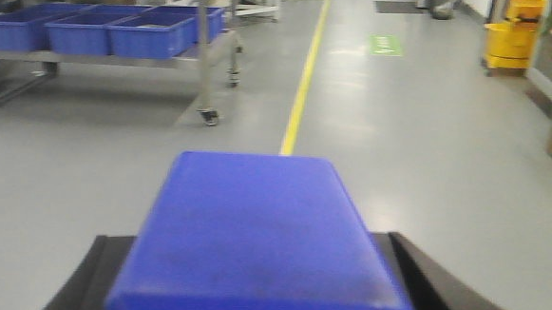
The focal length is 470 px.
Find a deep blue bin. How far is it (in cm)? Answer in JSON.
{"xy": [255, 277], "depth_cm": 7.9}
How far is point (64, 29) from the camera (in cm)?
259.4
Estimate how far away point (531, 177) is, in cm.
207.9
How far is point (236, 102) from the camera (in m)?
2.993
